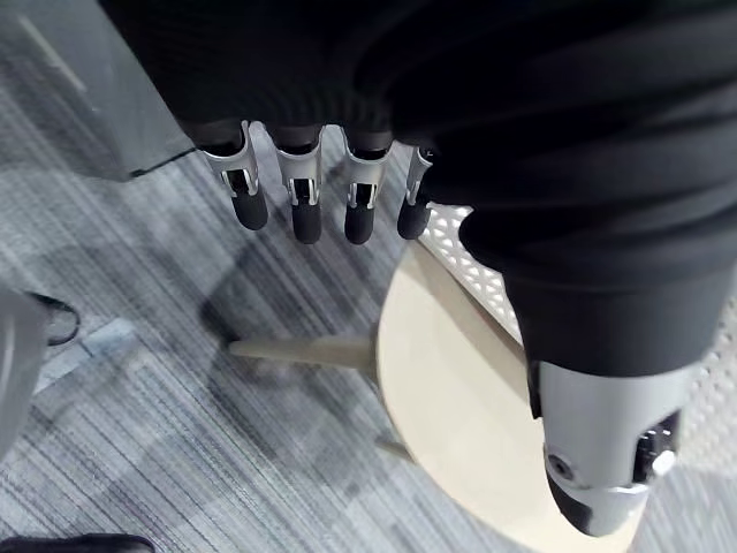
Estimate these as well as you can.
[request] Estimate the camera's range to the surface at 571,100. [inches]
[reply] around 1.8 in
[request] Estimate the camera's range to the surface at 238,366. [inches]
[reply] around 22.4 in
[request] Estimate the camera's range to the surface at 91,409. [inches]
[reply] around 18.6 in
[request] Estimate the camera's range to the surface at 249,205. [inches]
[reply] around 6.2 in
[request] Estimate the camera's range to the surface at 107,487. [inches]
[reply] around 18.6 in
